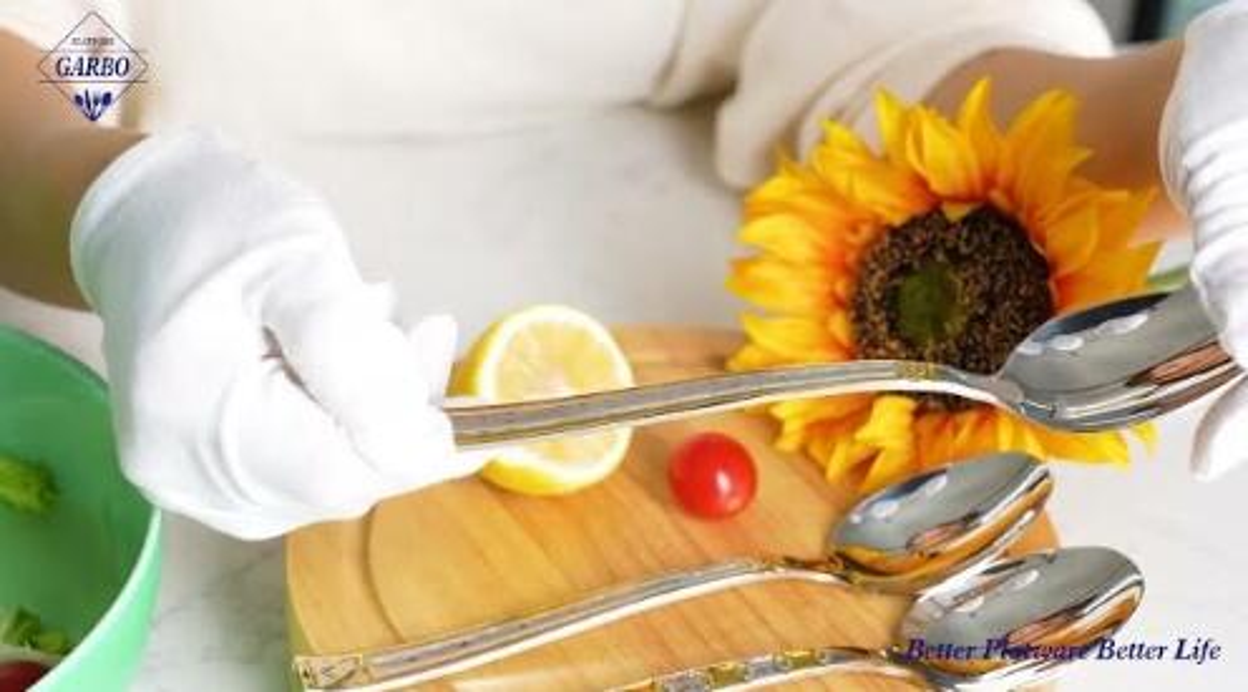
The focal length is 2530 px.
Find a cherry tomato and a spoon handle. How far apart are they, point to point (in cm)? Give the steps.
Cherry tomato: pixel (713, 476), depth ≈ 74.6 cm
Spoon handle: pixel (703, 396), depth ≈ 69.1 cm
Difference across the image ≈ 2.5 cm
Depth difference = 74.6 − 69.1 = 5.5 cm
Total distance = √(difference across the image² + depth difference²) = √(2.5² + 5.5²) = 6.0 cm
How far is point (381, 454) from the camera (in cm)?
61.2
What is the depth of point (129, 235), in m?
0.631
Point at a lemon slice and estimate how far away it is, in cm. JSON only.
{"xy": [547, 373], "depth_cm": 75.6}
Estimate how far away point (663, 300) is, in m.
0.853
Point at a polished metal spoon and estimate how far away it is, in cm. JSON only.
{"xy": [1035, 378], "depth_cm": 73.6}
